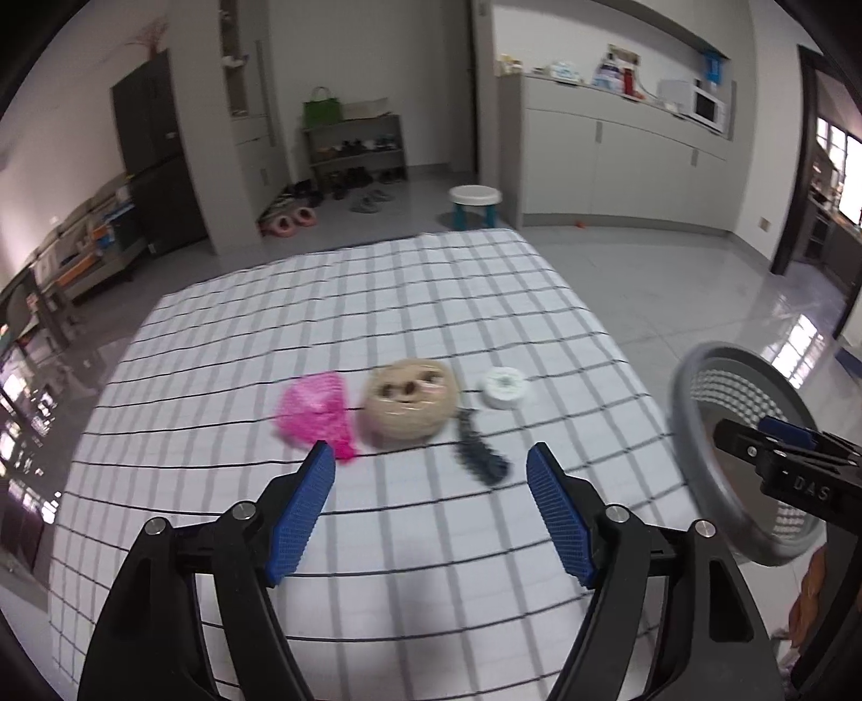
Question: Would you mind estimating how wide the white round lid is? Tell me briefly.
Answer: About 0.042 meters, judging by the image.

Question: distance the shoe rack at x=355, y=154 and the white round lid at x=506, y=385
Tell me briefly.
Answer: Somewhere around 2.646 meters.

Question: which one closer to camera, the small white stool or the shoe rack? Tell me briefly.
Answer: That's the small white stool.

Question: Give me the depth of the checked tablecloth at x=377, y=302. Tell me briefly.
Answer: Roughly 0.392 meters from the viewpoint.

